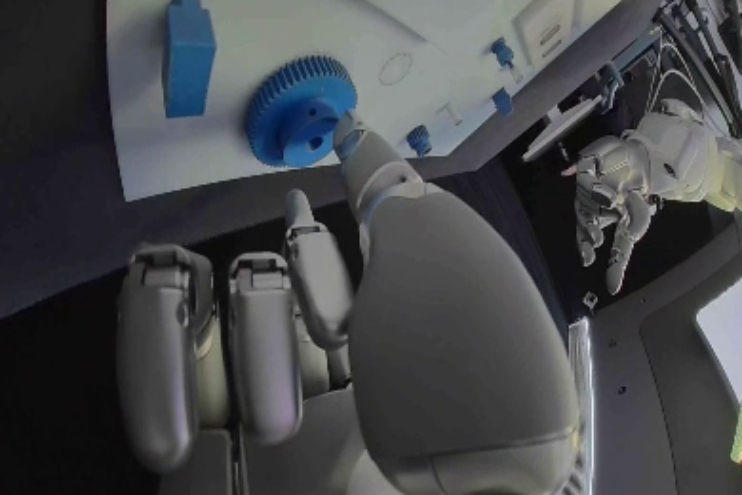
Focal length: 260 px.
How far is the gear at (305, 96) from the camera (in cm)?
11.3
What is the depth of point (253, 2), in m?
0.068
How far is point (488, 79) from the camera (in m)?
0.220
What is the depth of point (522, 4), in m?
0.135
